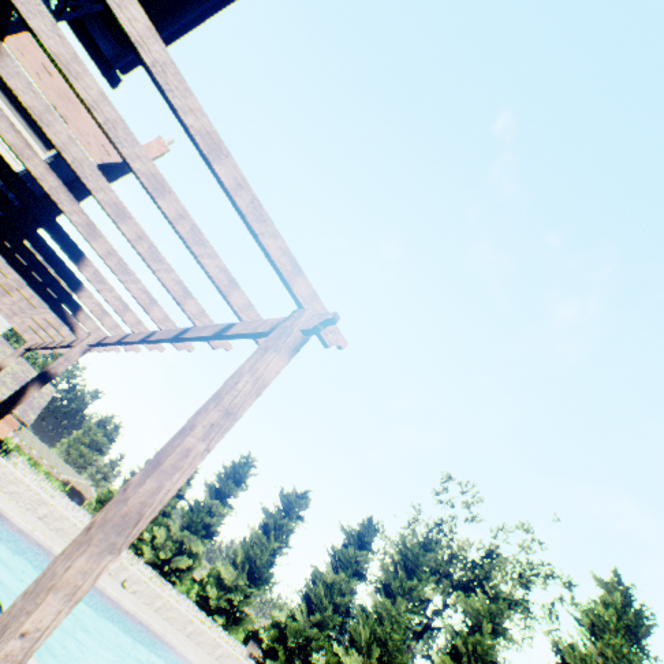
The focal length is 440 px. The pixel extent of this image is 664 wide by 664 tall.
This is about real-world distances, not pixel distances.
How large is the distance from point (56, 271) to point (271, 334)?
158 inches

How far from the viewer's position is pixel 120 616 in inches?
624

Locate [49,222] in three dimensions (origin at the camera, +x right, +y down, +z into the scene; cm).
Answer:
(-305, -119, 469)

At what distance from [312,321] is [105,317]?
4.12 metres

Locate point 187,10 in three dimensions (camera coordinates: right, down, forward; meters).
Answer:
(-1.88, -4.19, 5.60)

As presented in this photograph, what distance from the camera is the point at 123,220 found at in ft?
12.1

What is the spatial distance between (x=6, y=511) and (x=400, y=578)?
21018 millimetres

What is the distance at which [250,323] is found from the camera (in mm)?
3428

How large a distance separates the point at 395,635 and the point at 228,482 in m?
21.9

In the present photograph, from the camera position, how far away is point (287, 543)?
33848mm

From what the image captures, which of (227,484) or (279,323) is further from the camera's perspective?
(227,484)

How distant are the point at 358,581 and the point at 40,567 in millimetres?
21265

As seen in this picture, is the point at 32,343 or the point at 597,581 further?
the point at 597,581

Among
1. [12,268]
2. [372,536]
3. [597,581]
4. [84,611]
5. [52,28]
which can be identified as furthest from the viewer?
[372,536]

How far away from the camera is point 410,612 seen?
26048 millimetres

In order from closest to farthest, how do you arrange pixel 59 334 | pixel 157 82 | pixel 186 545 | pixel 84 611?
1. pixel 157 82
2. pixel 59 334
3. pixel 84 611
4. pixel 186 545

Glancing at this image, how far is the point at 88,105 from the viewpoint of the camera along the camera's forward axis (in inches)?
110

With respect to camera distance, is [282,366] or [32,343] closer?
[282,366]

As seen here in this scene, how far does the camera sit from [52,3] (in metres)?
5.04

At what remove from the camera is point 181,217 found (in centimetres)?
321

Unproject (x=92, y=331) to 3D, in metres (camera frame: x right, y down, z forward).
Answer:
(-3.51, -0.01, 6.40)

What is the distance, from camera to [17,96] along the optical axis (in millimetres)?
3201

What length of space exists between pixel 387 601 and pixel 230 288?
2716 centimetres
